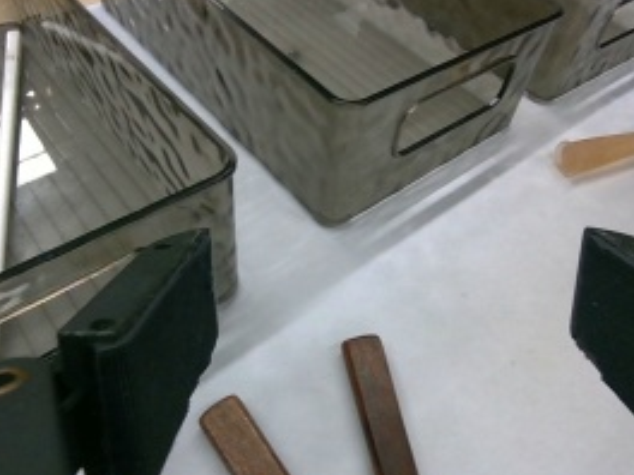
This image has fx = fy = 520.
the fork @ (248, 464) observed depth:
177 millimeters
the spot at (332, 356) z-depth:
213 millimeters
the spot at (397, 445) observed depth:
184 millimeters
